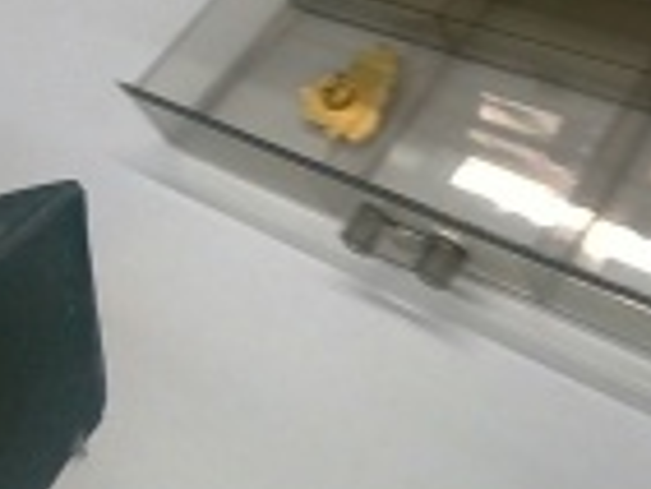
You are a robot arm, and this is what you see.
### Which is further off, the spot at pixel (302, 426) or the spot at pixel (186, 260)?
spot at pixel (186, 260)

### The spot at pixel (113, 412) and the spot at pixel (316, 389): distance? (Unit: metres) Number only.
0.059

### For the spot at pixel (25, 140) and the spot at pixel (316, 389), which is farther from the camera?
spot at pixel (25, 140)

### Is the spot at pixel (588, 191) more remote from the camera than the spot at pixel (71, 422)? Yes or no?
Yes.

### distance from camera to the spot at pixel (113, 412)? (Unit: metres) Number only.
0.287

